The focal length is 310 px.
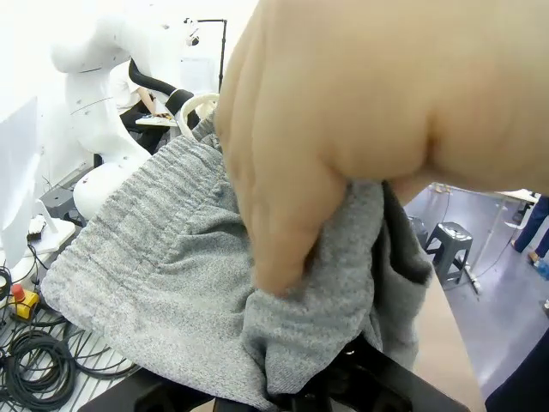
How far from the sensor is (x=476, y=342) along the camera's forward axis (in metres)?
1.61

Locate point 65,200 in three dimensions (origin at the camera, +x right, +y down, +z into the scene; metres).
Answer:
(-1.429, -0.094, 1.781)

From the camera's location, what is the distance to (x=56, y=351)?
1.814 ft

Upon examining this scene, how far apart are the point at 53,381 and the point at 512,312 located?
2729 mm

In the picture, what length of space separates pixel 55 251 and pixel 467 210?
4.08 metres

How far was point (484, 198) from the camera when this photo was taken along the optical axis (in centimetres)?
383.2

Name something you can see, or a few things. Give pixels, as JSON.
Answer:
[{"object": "ribbed waistband", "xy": [154, 266]}]

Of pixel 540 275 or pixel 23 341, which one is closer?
pixel 23 341

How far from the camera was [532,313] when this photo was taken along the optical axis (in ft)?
5.92

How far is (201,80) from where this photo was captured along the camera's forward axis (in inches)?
88.54

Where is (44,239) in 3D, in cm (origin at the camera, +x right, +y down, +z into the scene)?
(-77.1, 8.5, 83.2)

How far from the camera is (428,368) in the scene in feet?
1.70

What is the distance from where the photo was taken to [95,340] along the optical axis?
2.108ft

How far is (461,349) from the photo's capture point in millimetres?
557

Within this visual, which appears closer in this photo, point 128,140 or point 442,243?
point 128,140

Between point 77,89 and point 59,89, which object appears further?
point 59,89

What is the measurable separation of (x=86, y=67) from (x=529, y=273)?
11.605 ft

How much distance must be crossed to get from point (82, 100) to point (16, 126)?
10.81 inches
